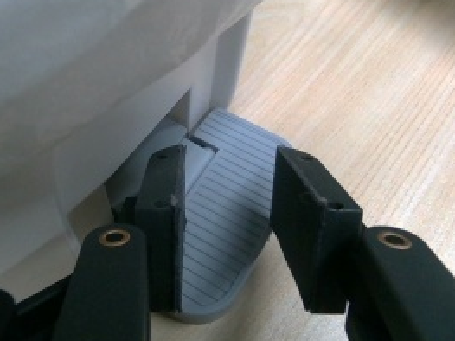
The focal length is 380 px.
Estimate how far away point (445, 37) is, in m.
0.187
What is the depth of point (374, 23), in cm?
19.4
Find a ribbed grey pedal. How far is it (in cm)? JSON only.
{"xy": [229, 194], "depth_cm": 10.4}
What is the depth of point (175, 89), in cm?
9.1
